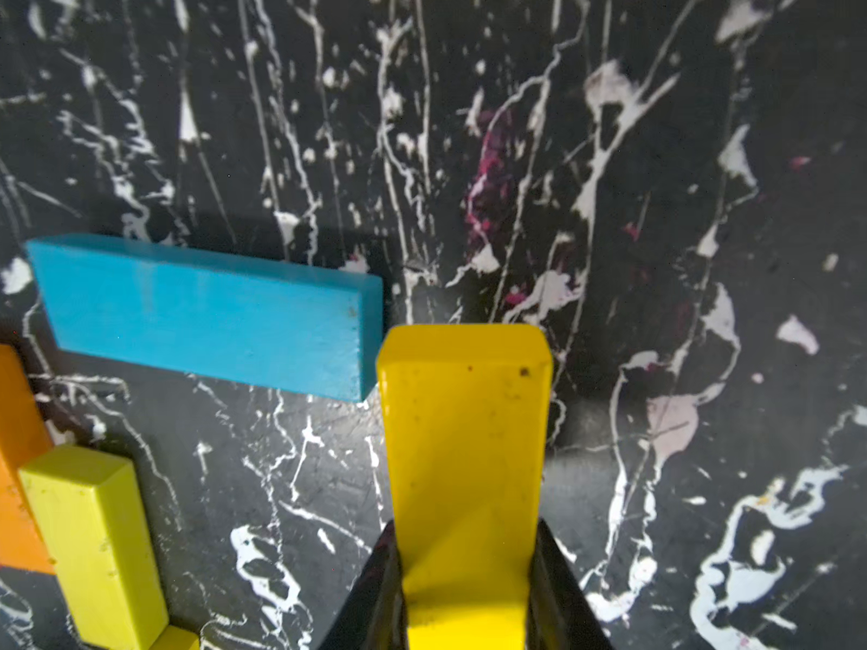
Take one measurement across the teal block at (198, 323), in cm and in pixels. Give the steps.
Physical size ≈ 3.1 cm
Opposite edges: (191, 373), (209, 251)
Apparent size = √((209 - 191)² + (373 - 251)²) = 123 px
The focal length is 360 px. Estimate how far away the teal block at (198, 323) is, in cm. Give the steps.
Depth = focal length × physical size / apparent size = 360 × 3.1 / 123 = 9.1 cm
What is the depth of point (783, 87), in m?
0.07
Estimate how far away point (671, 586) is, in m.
0.12
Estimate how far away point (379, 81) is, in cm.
8.3
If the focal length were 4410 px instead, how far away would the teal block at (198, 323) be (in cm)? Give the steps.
Depth = focal length × physical size / apparent size = 4410 × 3.1 / 123 = 111.1 cm
